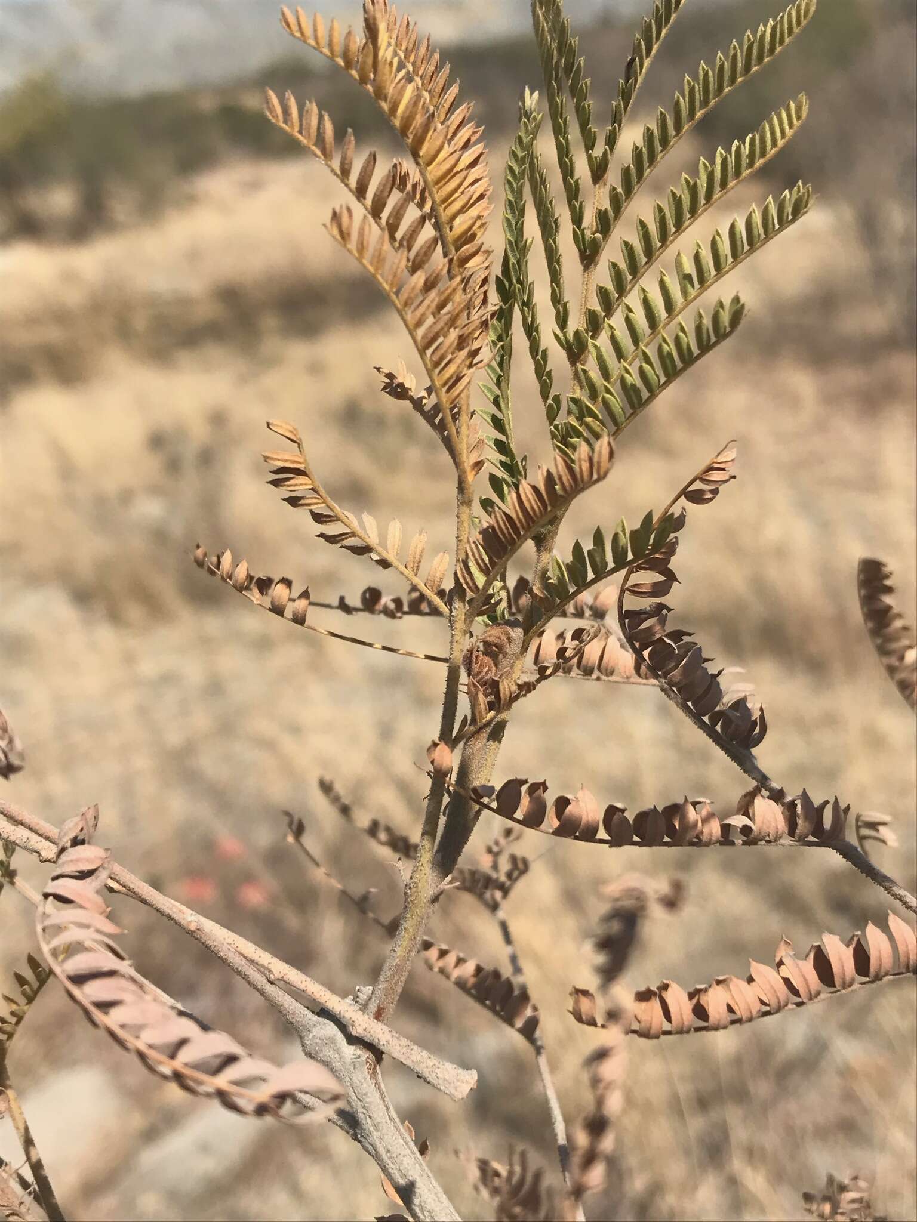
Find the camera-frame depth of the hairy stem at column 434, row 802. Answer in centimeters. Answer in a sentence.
The camera sees the hairy stem at column 434, row 802 at a depth of 16.7 cm.

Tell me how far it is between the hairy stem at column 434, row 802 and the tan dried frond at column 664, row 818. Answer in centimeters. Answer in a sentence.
Going straight from the hairy stem at column 434, row 802 to the tan dried frond at column 664, row 818 covers 3.3 cm.

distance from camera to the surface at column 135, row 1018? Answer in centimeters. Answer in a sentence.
The range from the camera to the surface at column 135, row 1018 is 12.5 cm.

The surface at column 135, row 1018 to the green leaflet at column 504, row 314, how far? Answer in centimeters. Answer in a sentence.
The 3D distance between the surface at column 135, row 1018 and the green leaflet at column 504, row 314 comes to 11.0 cm.

